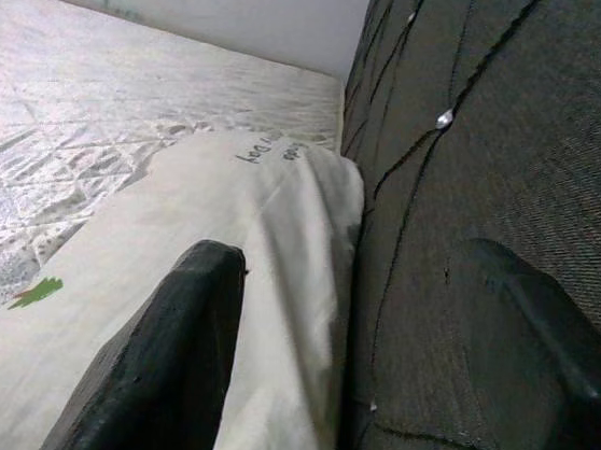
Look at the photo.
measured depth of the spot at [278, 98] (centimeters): 113.4
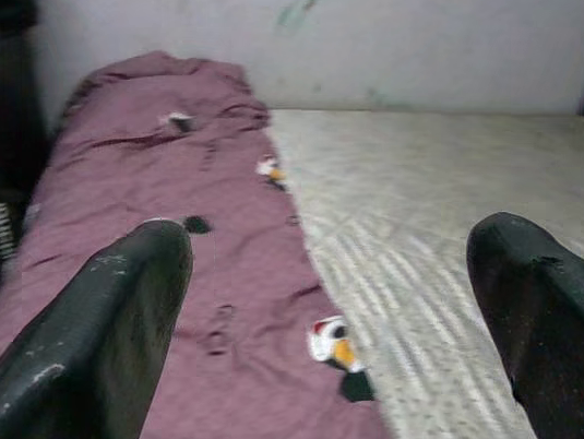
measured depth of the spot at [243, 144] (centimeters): 100.6
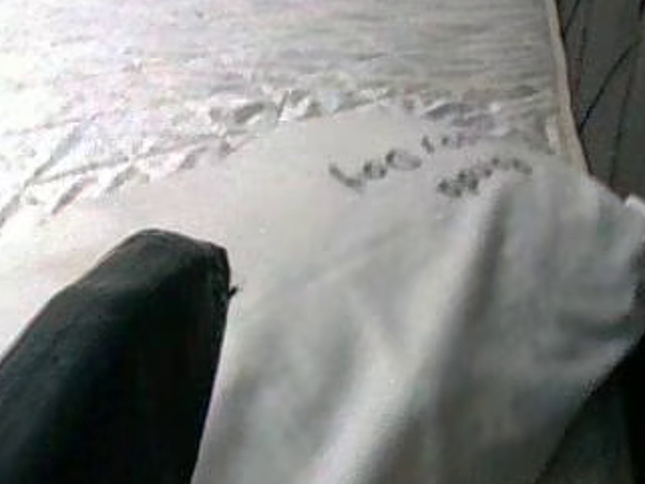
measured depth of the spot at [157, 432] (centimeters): 8.3
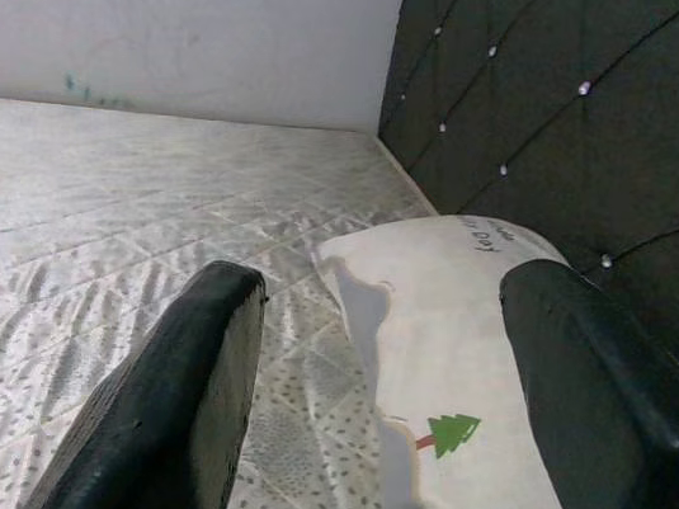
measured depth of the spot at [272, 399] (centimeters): 59.4
